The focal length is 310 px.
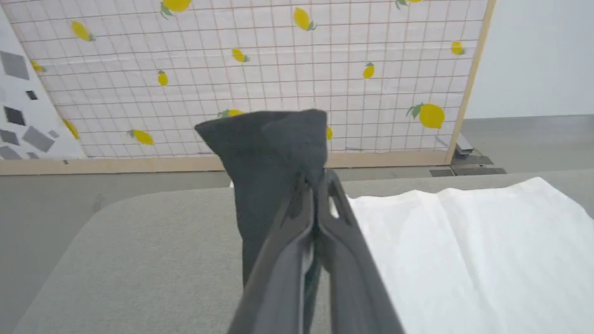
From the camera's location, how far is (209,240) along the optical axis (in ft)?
1.408

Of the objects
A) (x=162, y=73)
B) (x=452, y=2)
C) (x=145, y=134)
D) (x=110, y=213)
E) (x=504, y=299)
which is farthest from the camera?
(x=145, y=134)

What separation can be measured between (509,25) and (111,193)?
1365 millimetres

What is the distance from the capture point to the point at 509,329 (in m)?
0.308

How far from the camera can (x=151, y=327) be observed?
34.5 centimetres

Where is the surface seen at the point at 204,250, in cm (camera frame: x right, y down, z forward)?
(-12.3, 10.9, 41.6)

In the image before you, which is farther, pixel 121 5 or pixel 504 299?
pixel 121 5

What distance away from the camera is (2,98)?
0.915m

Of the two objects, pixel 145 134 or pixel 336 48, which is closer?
pixel 336 48

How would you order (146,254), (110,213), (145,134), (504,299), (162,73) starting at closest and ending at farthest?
(504,299), (146,254), (110,213), (162,73), (145,134)

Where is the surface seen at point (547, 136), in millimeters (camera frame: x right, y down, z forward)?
(921, -113, 1112)

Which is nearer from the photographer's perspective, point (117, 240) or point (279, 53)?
point (117, 240)

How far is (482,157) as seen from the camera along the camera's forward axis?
1044 mm

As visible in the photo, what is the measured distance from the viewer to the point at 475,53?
79.1 centimetres

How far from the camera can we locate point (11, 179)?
3.715 ft

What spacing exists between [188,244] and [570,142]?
1318 mm

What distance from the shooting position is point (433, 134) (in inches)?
37.66

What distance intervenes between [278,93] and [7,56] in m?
0.752

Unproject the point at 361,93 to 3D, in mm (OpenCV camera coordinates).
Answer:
(181, -209, 880)

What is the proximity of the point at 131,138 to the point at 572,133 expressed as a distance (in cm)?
157.2

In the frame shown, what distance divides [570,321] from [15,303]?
1.088m

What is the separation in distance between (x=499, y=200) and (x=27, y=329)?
626mm

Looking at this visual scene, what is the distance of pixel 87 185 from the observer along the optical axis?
1.082 meters
